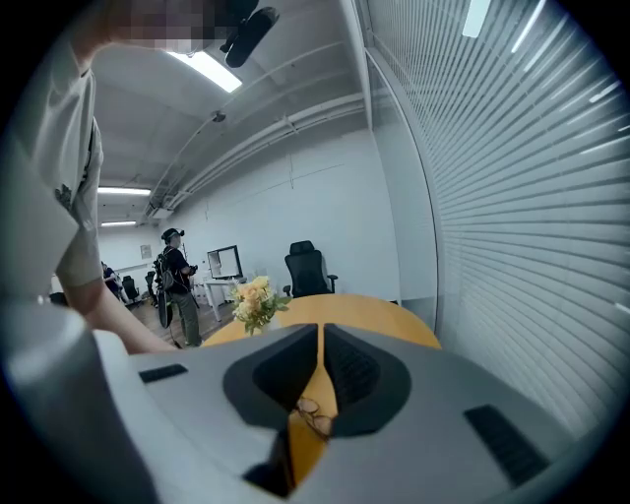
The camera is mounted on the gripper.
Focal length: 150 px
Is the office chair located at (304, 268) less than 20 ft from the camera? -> yes
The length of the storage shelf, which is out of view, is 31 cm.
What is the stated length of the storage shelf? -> 31 cm
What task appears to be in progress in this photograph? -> The gripper appears to be positioned to pick up a small object with rounded outlines from the table.
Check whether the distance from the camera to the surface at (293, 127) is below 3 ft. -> no
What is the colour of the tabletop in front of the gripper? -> The tabletop is yellow-orange.
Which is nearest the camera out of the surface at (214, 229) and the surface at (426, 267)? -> surface at (426, 267)
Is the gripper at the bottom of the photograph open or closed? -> Partly open
